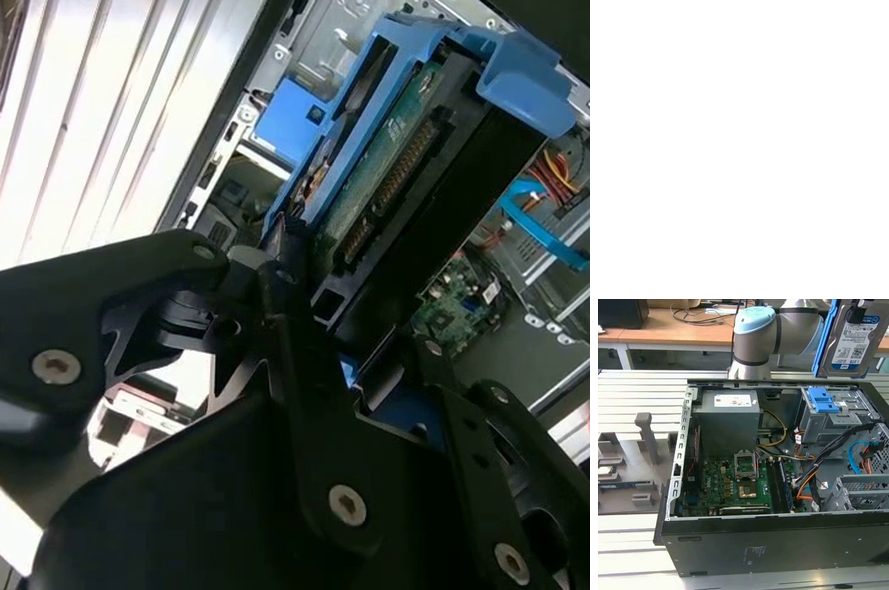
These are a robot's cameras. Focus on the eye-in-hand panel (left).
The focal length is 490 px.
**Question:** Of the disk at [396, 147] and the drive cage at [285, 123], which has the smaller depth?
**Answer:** disk

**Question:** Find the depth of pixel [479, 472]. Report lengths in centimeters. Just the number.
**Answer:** 8.2

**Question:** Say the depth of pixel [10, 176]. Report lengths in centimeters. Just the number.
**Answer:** 50.1

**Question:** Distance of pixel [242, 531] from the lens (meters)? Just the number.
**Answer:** 0.062

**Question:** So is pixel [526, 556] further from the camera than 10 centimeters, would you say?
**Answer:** No

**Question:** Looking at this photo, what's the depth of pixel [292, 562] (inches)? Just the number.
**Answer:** 2.4

